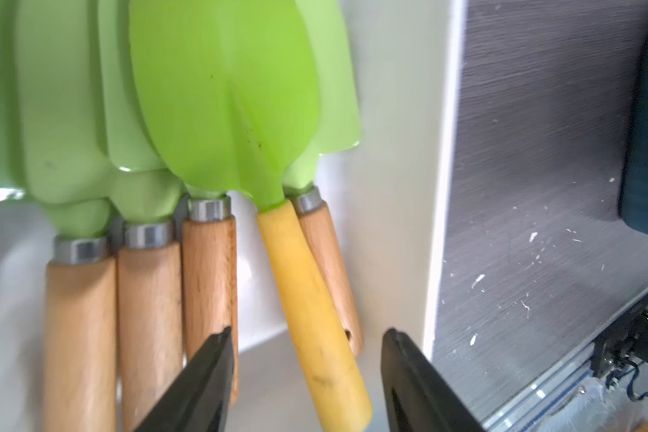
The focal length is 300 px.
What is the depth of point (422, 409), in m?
0.069
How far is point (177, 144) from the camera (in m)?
0.107
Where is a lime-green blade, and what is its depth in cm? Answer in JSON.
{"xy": [226, 78], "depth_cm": 10.8}
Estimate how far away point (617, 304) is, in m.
0.414
